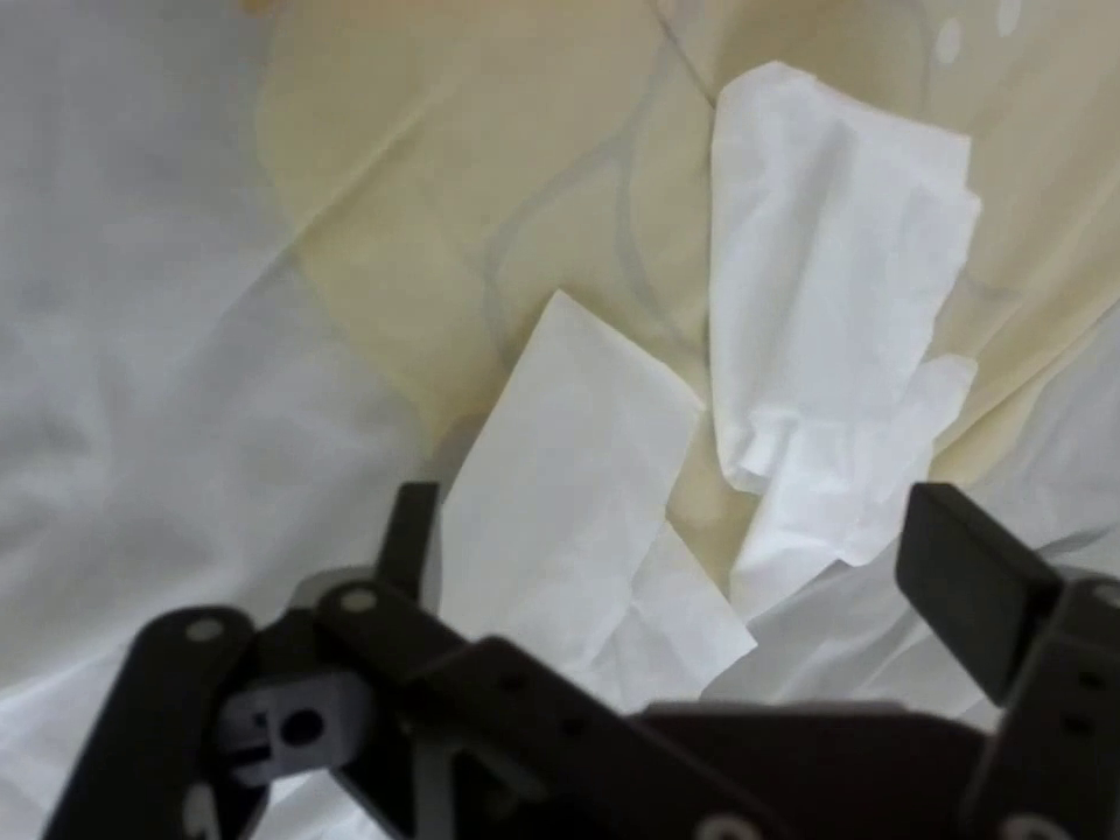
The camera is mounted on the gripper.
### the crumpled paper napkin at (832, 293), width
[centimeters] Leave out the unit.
6

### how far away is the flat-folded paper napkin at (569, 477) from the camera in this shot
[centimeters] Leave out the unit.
24

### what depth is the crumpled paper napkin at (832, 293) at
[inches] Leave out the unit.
9

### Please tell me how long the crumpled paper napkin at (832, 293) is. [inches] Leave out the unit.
5

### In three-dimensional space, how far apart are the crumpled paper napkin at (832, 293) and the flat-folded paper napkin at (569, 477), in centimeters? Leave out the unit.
9

